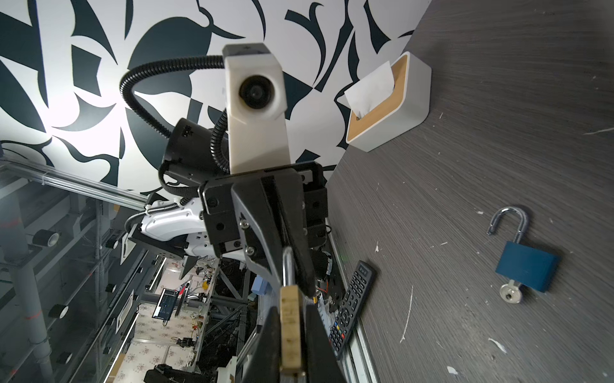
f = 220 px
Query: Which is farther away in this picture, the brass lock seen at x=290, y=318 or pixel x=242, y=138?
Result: pixel x=242, y=138
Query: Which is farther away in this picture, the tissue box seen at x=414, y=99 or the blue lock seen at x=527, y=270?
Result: tissue box
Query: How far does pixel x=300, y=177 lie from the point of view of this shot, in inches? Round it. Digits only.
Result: 6
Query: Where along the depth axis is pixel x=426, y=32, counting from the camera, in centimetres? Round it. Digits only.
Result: 46
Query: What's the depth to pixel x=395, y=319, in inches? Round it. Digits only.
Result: 13
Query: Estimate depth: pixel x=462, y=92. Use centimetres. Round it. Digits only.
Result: 34
